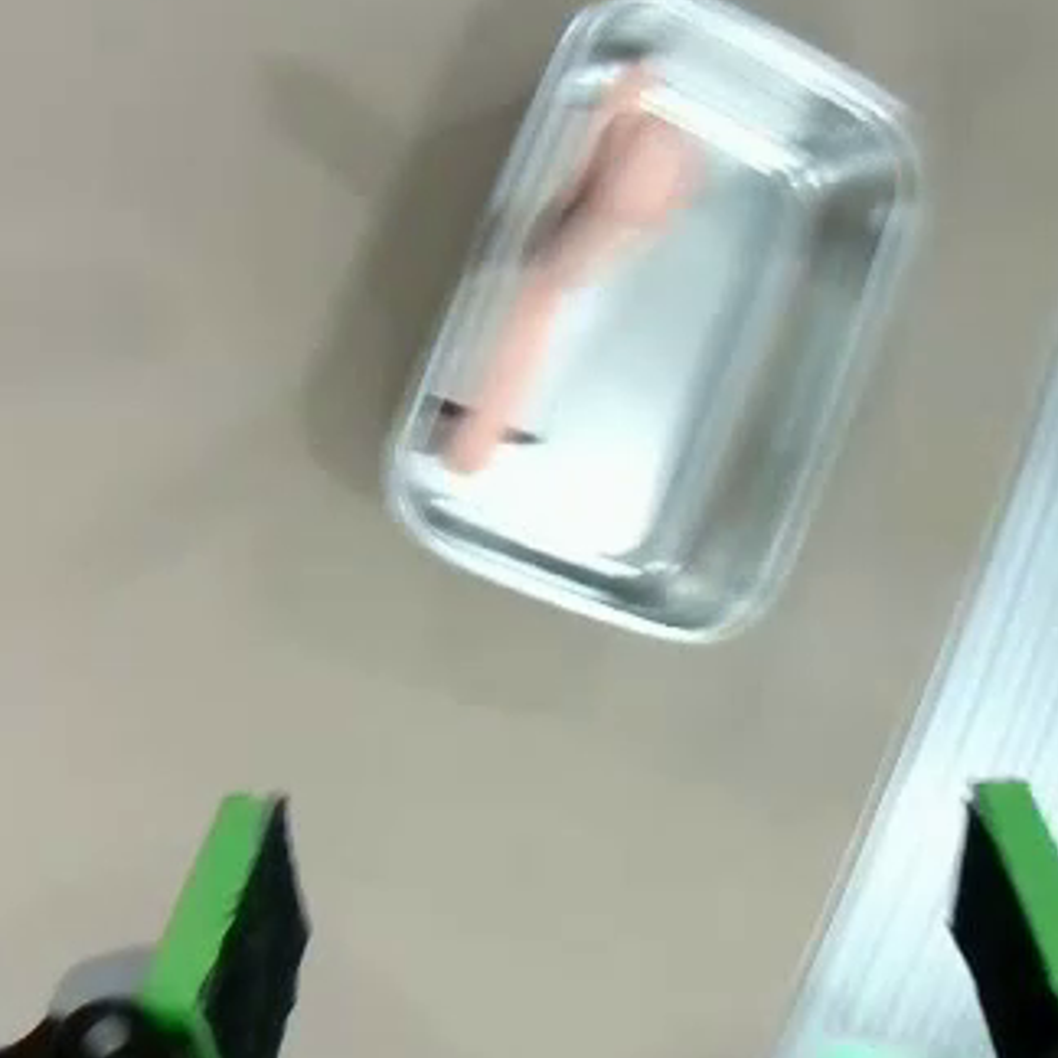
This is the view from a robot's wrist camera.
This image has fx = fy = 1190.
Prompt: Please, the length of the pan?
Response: Best guess, 0.193 m.

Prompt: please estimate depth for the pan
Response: Somewhere near 0.413 m.

